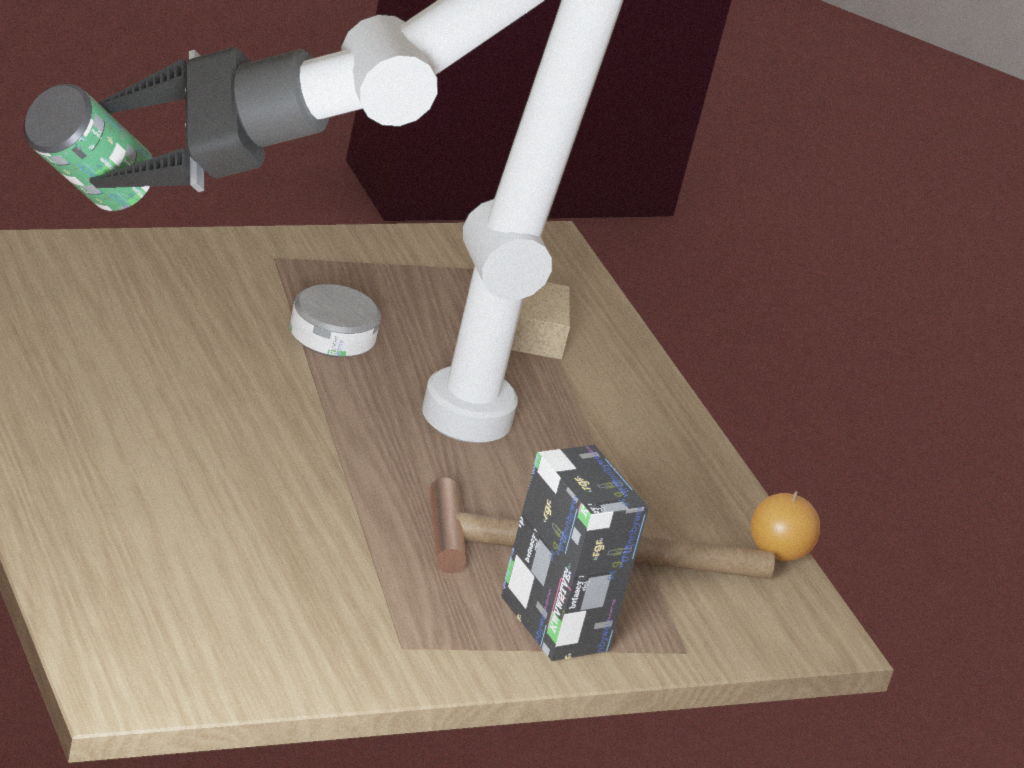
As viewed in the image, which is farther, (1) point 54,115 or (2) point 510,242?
(2) point 510,242

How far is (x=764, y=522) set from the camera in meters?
2.922

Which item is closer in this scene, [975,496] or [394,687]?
[394,687]

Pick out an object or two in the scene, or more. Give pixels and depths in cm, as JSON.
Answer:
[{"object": "can", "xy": [335, 320], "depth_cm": 307.2}]

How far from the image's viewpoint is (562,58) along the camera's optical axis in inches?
110.91

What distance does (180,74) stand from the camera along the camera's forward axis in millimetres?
2748

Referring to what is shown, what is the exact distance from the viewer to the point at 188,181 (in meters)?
2.723

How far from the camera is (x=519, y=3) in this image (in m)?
2.703

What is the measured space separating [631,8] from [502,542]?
1.976m

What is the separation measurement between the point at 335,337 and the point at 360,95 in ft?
1.541

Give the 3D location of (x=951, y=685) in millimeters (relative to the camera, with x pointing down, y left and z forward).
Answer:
(383, -558, 4065)

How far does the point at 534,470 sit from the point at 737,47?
2.893 metres

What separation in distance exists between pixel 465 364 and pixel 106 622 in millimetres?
484

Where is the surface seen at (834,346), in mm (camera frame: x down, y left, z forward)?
(-55, -477, 4728)

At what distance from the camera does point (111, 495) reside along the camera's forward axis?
2.819 metres

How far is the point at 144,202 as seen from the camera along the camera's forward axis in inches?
183.63

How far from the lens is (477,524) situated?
112.37 inches

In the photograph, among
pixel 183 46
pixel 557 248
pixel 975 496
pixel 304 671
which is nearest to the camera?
pixel 304 671
